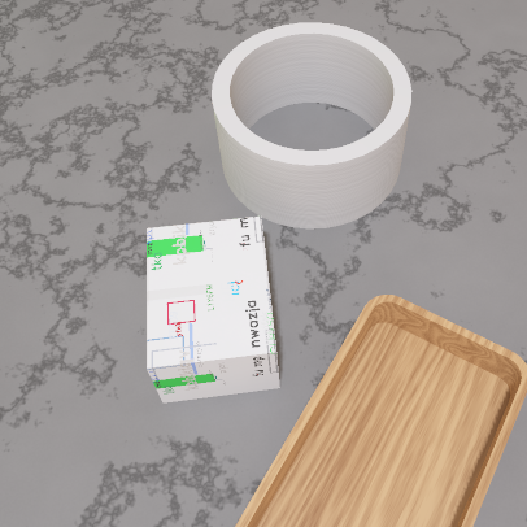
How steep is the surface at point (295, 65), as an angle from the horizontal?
Around 90 deg.

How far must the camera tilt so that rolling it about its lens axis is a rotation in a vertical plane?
Around 58 deg.

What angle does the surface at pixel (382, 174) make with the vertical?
Around 0 deg.

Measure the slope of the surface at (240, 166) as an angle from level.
Around 90 deg.

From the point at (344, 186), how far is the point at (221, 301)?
Around 8.0 cm.

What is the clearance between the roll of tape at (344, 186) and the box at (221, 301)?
Around 2.2 cm.

